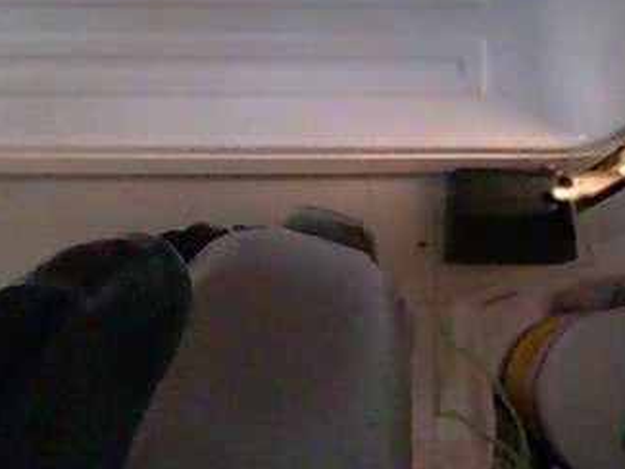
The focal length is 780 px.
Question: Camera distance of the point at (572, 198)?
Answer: 50.6 cm.

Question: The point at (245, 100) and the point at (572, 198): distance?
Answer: 22.6 cm.

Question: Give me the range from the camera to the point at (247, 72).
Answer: 43.1 cm.

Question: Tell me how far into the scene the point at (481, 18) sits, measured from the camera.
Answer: 42.8 cm.

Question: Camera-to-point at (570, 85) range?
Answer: 43.0 cm.

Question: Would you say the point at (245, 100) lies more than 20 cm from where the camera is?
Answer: Yep.

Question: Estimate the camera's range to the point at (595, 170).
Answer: 47.2 cm.

